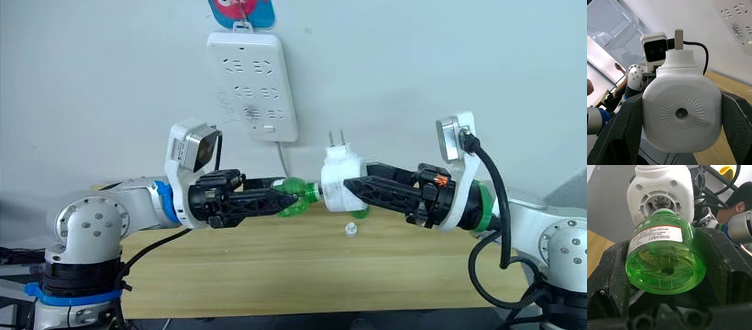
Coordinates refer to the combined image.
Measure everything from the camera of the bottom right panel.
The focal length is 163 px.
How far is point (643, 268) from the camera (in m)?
0.088
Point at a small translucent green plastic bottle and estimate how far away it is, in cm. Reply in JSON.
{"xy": [665, 254], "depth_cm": 8.1}
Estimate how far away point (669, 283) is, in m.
0.094
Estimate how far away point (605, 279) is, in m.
0.064
